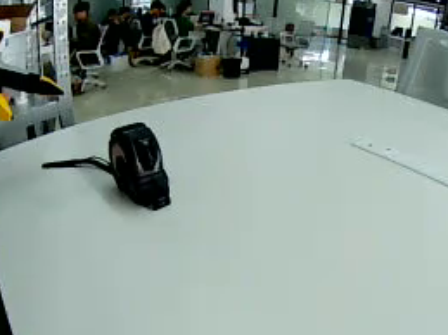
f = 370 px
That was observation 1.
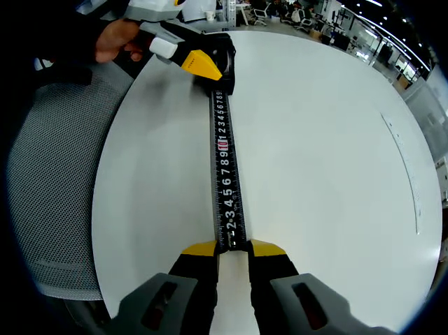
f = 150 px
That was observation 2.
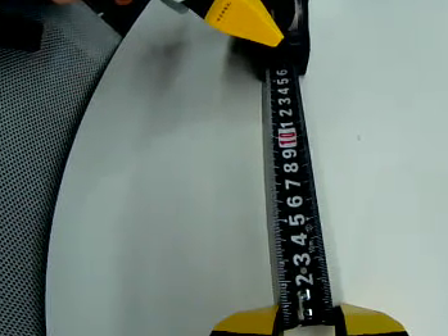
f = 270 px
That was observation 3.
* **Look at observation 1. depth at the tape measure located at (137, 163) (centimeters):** 41.5
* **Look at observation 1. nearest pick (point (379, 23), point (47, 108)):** point (47, 108)
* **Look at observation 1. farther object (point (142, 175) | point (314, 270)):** point (142, 175)
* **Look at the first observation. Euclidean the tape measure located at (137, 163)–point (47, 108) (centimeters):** 90.4
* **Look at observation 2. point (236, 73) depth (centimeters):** 22.2
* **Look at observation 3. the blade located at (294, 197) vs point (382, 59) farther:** point (382, 59)
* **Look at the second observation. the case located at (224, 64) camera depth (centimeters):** 15.3
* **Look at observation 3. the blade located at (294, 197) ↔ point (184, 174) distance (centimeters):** 7.7
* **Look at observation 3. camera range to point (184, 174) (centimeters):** 17.8
